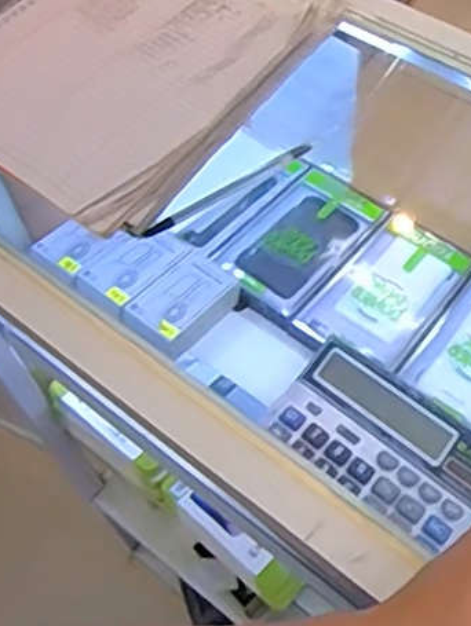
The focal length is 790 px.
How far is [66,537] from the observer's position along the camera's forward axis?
1.61 meters

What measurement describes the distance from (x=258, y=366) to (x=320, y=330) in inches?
2.81

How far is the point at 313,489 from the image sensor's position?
46.3 centimetres

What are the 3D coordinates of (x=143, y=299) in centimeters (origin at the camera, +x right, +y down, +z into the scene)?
(-8.5, -1.5, 75.6)

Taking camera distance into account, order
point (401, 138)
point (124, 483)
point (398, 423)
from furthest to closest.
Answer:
point (124, 483)
point (401, 138)
point (398, 423)

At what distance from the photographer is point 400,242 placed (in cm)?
83.5

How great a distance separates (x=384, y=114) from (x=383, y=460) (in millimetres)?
403

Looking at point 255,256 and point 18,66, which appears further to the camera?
point 255,256

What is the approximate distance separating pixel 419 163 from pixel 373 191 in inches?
2.46

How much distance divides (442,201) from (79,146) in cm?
50.0

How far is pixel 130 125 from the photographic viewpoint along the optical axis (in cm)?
55.2

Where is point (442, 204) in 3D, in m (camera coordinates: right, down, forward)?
(0.242, -0.127, 0.907)

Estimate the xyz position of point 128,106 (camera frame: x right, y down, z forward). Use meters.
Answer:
(-0.077, -0.148, 0.559)

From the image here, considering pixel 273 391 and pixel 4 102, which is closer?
pixel 4 102

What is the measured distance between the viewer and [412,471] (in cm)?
67.7

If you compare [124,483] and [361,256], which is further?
[124,483]

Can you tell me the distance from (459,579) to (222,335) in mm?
440

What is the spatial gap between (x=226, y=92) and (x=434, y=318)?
0.35m

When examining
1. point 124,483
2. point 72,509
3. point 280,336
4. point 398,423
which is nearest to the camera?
point 398,423

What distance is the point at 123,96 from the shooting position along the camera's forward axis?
566mm

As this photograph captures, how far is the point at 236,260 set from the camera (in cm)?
83.3

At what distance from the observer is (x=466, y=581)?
369 millimetres

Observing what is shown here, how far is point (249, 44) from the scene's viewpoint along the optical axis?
1.880 ft
